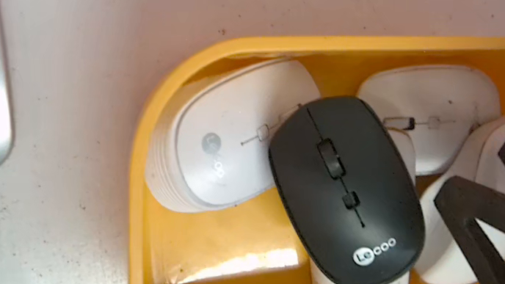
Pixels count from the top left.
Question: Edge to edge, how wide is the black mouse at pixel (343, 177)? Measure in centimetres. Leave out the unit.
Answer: 5.8

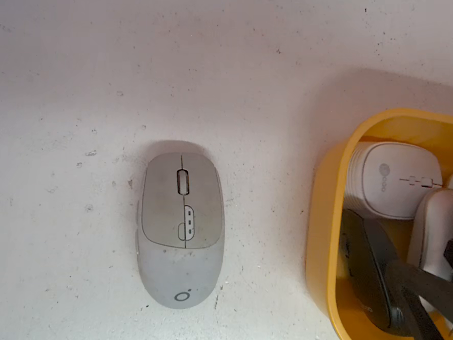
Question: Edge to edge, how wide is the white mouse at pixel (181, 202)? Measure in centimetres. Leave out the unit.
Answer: 6.0

